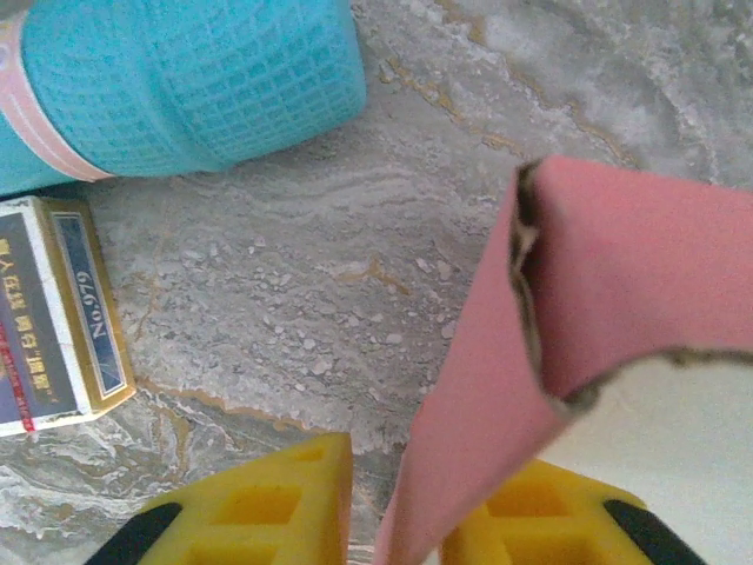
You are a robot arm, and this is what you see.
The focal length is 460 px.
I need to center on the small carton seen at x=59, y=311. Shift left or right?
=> left
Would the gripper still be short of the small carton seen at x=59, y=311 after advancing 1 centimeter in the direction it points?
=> yes
